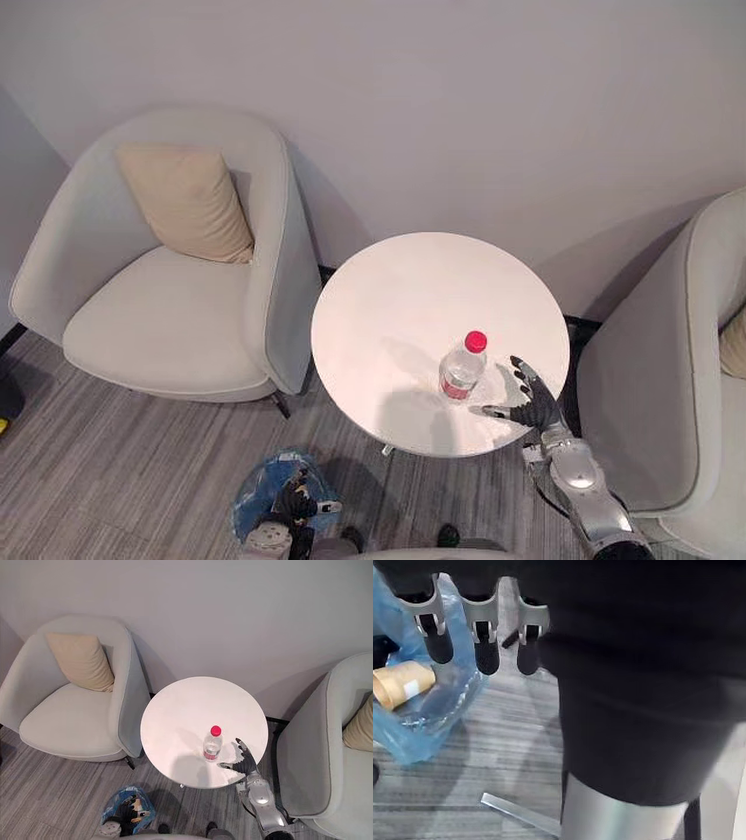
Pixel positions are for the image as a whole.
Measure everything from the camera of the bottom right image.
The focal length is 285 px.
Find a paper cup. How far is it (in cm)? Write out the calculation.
Position in the image: (401, 684)
Edges: (395, 666), (411, 697)
Apparent size = √((411 − 395)² + (697 − 666)²) = 35 px
True size ≈ 6.5 cm
Depth = focal length × true size / apparent size = 285 × 6.5 / 35 = 52.9 cm
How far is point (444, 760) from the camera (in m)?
0.598
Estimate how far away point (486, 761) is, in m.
0.638
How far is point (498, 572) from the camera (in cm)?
7.8
